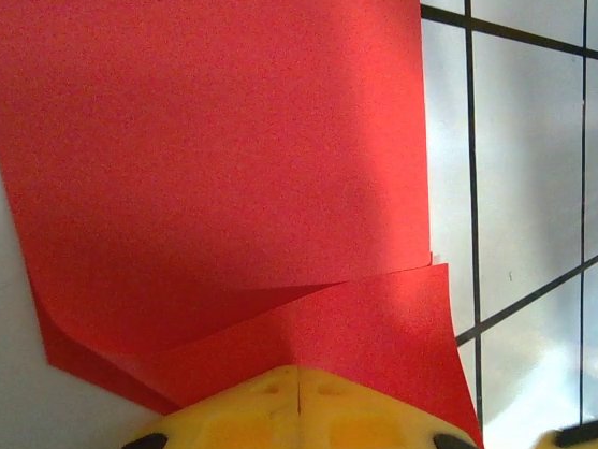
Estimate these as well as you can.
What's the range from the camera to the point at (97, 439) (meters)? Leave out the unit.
0.069
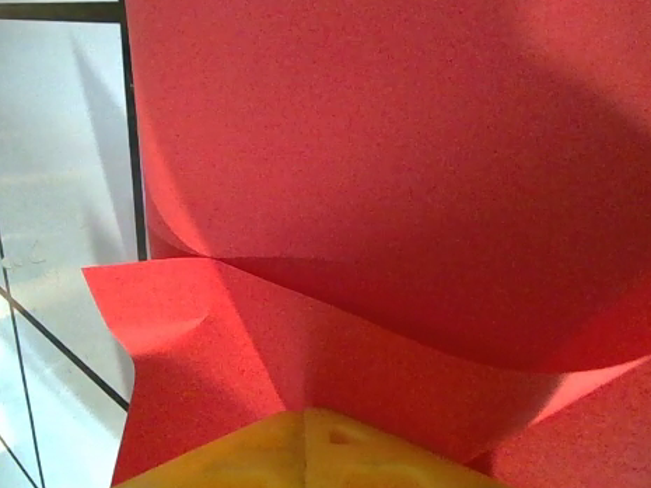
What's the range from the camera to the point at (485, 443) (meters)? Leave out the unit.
0.071
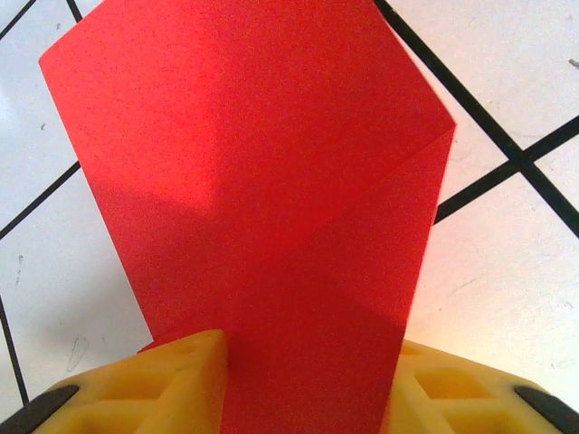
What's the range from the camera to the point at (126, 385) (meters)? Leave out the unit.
0.069
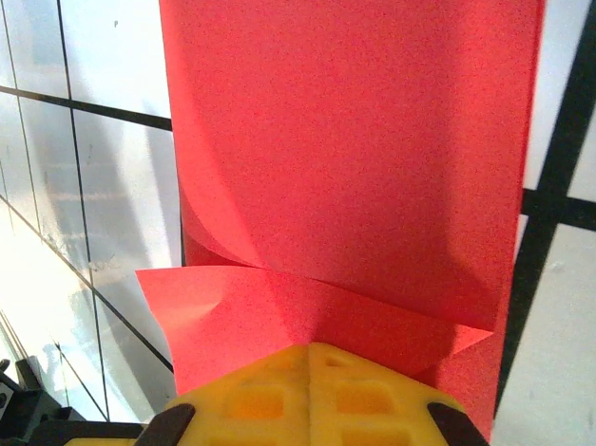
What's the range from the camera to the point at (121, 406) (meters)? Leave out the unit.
0.219
